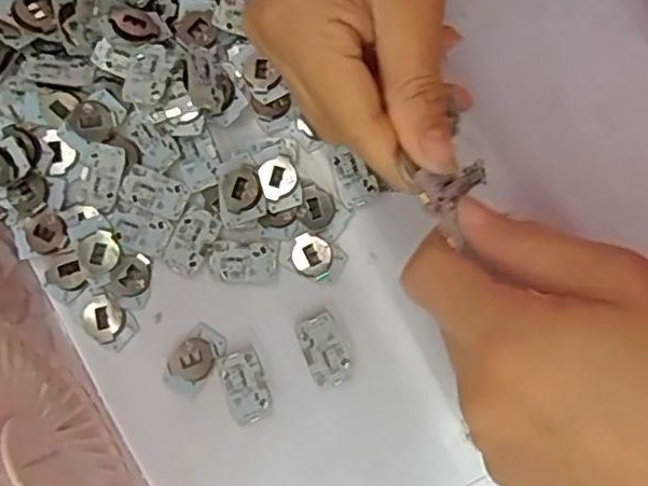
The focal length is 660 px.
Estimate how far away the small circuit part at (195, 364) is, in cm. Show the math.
Edge pixels: (217, 331), (171, 388)
Physical span ≈ 3.2 cm
Span in the image = sqrt((217 - 171)^2 + (388 - 331)^2) = 73 px
Depth = focal length * physical span / span in the image = 660 * 3.2 / 73 = 28.9 cm
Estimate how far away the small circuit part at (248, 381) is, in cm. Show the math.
Edge pixels: (234, 350), (256, 421)
Physical span ≈ 3.2 cm
Span in the image = sqrt((256 - 234)^2 + (421 - 350)^2) = 74 px
Depth = focal length * physical span / span in the image = 660 * 3.2 / 74 = 28.5 cm
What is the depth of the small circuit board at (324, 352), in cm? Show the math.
Edge pixels: (310, 315), (338, 384)
Physical span ≈ 3.3 cm
Span in the image = sqrt((338 - 310)^2 + (384 - 315)^2) = 74 px
Depth = focal length * physical span / span in the image = 660 * 3.3 / 74 = 29.4 cm
